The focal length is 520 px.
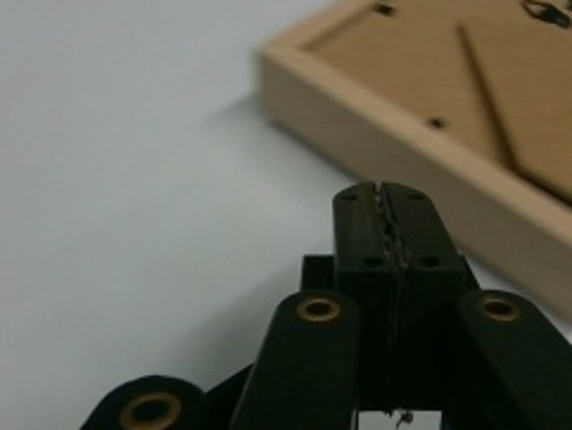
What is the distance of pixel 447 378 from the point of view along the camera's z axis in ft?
0.245

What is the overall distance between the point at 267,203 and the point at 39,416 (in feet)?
0.264

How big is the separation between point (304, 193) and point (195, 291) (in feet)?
0.150

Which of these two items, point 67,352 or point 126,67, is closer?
point 67,352

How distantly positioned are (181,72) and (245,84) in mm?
25

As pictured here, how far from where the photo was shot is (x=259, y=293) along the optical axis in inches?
5.58

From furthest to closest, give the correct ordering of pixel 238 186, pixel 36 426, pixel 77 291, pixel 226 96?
pixel 226 96 > pixel 238 186 > pixel 77 291 > pixel 36 426

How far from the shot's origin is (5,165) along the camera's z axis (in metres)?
0.169

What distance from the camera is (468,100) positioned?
15.4 cm

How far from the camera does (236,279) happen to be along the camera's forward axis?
14.4 cm

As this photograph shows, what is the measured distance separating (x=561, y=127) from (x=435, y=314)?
0.099 m

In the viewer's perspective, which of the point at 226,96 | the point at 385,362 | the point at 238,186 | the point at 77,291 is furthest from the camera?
the point at 226,96

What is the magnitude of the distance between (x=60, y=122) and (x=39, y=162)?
0.72 inches

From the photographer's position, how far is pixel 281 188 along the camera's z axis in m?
0.164

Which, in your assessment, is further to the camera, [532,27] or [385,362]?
[532,27]

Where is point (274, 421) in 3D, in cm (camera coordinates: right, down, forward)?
(-0.1, 2.1, 5.4)

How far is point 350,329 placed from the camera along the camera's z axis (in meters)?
0.067

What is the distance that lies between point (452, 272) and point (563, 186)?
3.03 inches

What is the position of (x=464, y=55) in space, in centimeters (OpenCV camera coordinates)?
(5.9, -5.3, 16.6)

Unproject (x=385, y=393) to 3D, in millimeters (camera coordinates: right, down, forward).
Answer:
(16, 28, 79)

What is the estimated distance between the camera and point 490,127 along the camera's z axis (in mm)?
148

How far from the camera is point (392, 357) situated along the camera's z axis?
78 millimetres

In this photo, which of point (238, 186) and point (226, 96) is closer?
point (238, 186)
